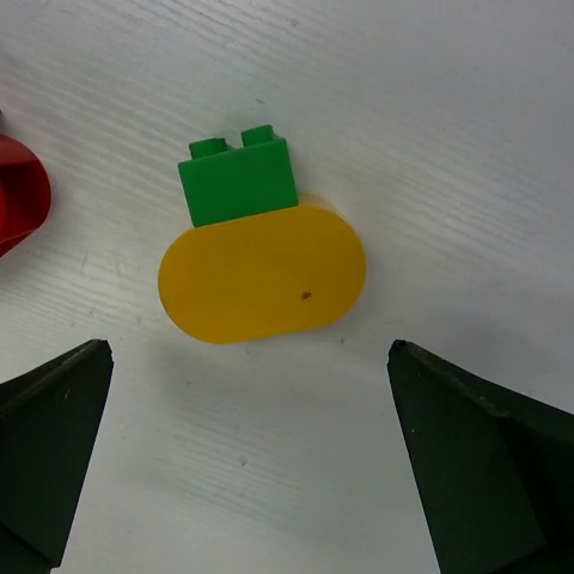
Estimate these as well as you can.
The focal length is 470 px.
Along the tool axis, the dark green brick @ (x=231, y=184) sits beyond the tool tip by 26 mm.
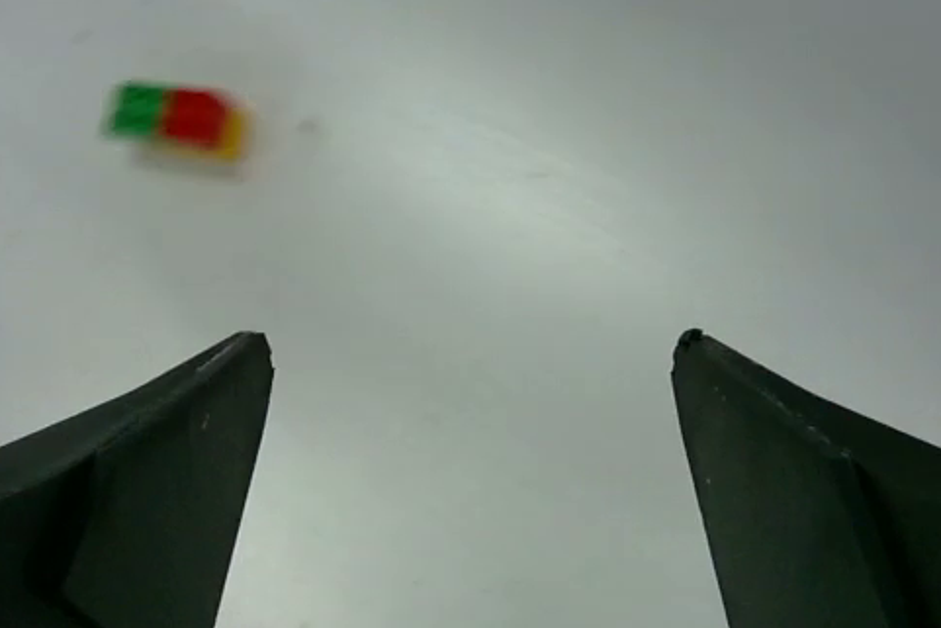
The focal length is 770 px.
Along the tool axis, the green brick sits beyond the tool tip by 267 mm.
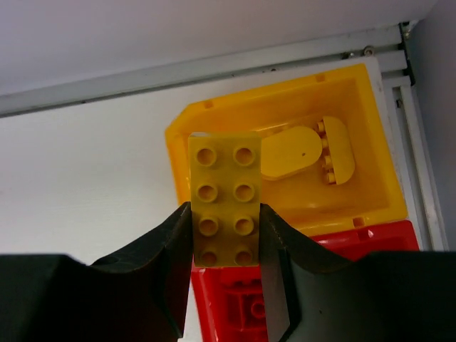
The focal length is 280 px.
Along the tool axis, the yellow container @ (x=318, y=206) sits beyond the tool tip by 72 mm.
